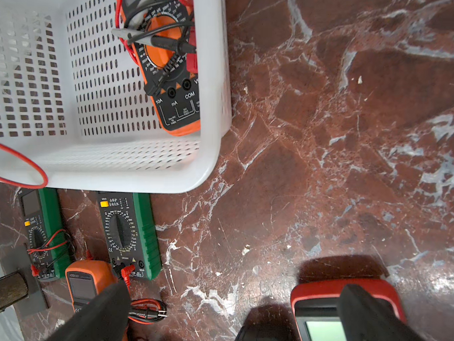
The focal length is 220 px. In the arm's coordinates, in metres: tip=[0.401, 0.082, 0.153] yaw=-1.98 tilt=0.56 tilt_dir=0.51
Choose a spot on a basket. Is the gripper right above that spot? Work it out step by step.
Basket: pixel (93, 180)
Spot straight below the gripper: (297, 201)
Error right in the image ≈ -0.150 m
Error up in the image ≈ 0.023 m
Image right, in the arm's axes = (cos(yaw), sin(yaw)) = (cos(-1.98), sin(-1.98)) = (-0.398, -0.917)
Image up, in the arm's axes = (-sin(yaw), cos(yaw)) = (0.917, -0.398)
Move = error right · image right + error up · image up = -0.150 · (-0.398, -0.917) + 0.023 · (0.917, -0.398) = (0.081, 0.128) m
New position = tip + move = (0.401, 0.082) + (0.081, 0.128) = (0.482, 0.210) m
Length of the move = √(0.081² + 0.128²) = 0.151 m
Lined up (within 0.02 m)? 0.151 ≥ 0.02, so no
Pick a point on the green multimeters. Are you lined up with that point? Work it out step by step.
Green multimeters: pixel (127, 233)
Spot straight below the gripper: (297, 201)
Error right in the image ≈ -0.217 m
Error up in the image ≈ -0.066 m
Image right, in the arm's axes = (cos(yaw), sin(yaw)) = (cos(-1.98), sin(-1.98)) = (-0.398, -0.917)
Image up, in the arm's axes = (-sin(yaw), cos(yaw)) = (0.917, -0.398)
Move = error right · image right + error up · image up = -0.217 · (-0.398, -0.917) + (-0.066) · (0.917, -0.398) = (0.026, 0.225) m
New position = tip + move = (0.401, 0.082) + (0.026, 0.225) = (0.427, 0.307) m
Length of the move = √(0.026² + 0.225²) = 0.226 m
Lined up (within 0.02 m)? 0.226 ≥ 0.02, so no
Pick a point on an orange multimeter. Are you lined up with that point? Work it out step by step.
Orange multimeter: pixel (169, 67)
Spot straight below the gripper: (297, 201)
Error right in the image ≈ -0.112 m
Error up in the image ≈ 0.117 m
Image right, in the arm's axes = (cos(yaw), sin(yaw)) = (cos(-1.98), sin(-1.98)) = (-0.398, -0.917)
Image up, in the arm's axes = (-sin(yaw), cos(yaw)) = (0.917, -0.398)
Move = error right · image right + error up · image up = -0.112 · (-0.398, -0.917) + 0.117 · (0.917, -0.398) = (0.152, 0.056) m
New position = tip + move = (0.401, 0.082) + (0.152, 0.056) = (0.553, 0.138) m
Length of the move = √(0.152² + 0.056²) = 0.162 m
Lined up (within 0.02 m)? 0.162 ≥ 0.02, so no
